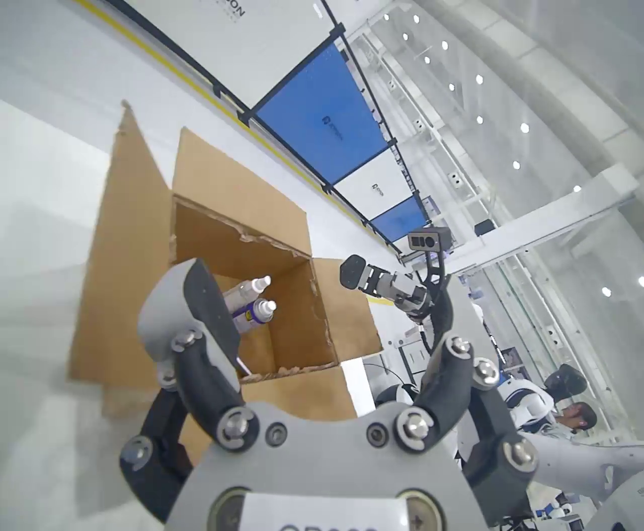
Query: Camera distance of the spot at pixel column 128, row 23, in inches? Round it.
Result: 60 in
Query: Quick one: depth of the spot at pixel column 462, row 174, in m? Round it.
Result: 5.94 m
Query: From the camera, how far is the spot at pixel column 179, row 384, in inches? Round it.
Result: 3 in
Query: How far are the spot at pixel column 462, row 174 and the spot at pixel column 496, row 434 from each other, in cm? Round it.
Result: 715 cm
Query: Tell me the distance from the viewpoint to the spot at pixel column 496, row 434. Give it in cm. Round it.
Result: 7 cm
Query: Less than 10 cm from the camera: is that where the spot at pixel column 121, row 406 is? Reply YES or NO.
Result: NO
